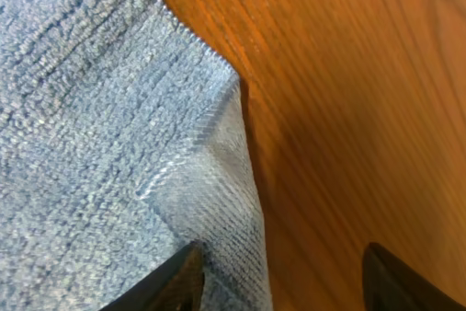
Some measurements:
how far forward must the claw go to be level with the cloth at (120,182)
In centimeters, please. 2.0 centimeters forward.
How far sideways must you move the gripper to be aligned with the cloth, in centimeters? Roughly 5.6 centimeters to the left for the cloth.
Going by the picture from the wrist, should the gripper shift up or shift down to point at the cloth? Shift up, then it points at the cloth.
